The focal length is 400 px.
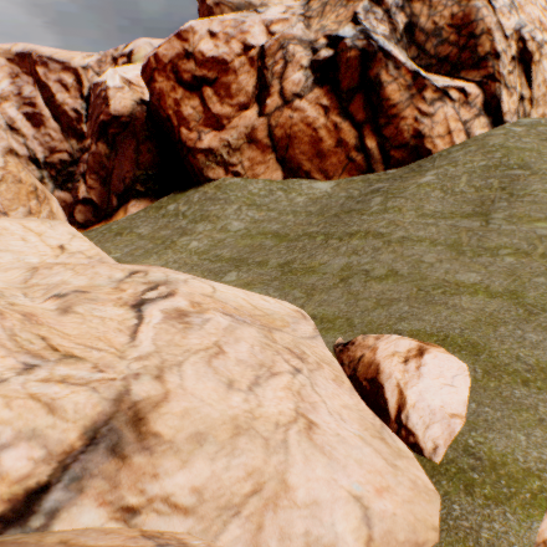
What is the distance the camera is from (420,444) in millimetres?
6570

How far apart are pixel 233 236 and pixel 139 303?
45.8 feet

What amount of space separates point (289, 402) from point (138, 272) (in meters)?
6.23

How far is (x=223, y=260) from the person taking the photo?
19875 millimetres

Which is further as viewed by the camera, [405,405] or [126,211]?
[126,211]

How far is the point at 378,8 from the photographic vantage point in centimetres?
2897

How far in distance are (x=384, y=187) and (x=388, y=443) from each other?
64.9 feet

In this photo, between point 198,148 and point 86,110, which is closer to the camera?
point 198,148

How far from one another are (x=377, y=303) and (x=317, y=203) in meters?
14.3

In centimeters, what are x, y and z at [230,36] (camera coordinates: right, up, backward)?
(-289, 1668, -3102)

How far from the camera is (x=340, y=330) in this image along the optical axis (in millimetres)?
11225

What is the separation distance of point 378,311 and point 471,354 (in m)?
3.35

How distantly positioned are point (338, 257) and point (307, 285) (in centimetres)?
223

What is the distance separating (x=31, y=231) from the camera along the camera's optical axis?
1596cm

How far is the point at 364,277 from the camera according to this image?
45.3ft

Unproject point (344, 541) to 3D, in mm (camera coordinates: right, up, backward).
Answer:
(978, -3677, -5005)

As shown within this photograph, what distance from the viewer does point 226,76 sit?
3097 cm

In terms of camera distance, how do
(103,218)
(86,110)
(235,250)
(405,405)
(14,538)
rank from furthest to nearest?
(86,110) → (103,218) → (235,250) → (405,405) → (14,538)

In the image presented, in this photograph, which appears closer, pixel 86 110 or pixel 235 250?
pixel 235 250

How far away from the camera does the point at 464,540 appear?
15.9 ft

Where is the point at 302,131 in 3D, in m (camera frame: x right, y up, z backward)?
(2.15, 9.73, -28.97)

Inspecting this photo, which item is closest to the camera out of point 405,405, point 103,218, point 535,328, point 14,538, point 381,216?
point 14,538

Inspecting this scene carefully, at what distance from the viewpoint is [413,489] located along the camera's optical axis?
5.62 meters
